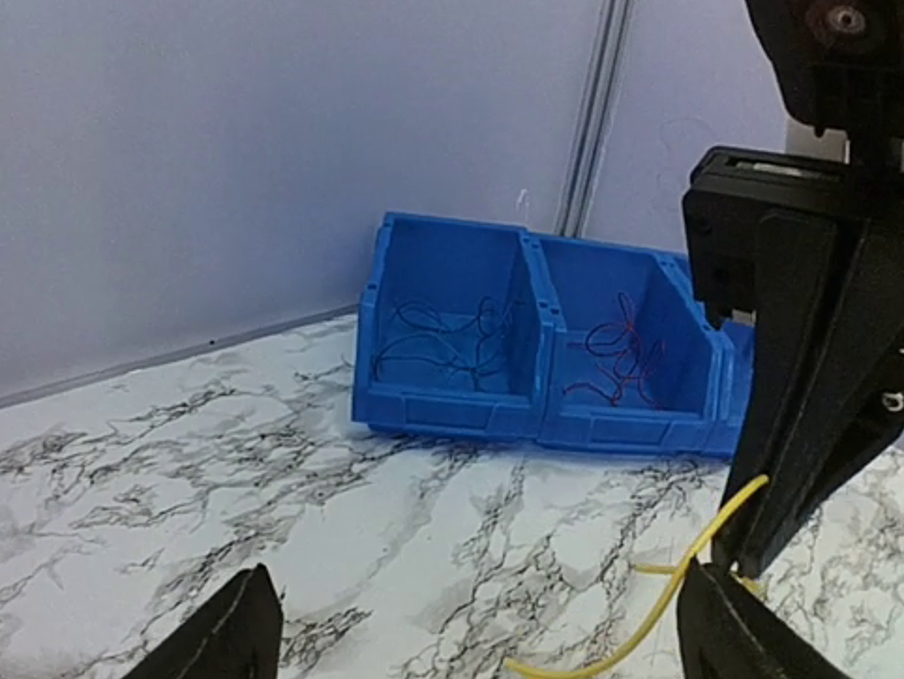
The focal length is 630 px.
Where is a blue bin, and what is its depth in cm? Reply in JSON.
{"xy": [454, 319], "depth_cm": 69.7}
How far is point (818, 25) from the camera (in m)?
0.10
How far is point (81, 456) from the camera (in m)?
0.42
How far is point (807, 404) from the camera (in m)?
0.12
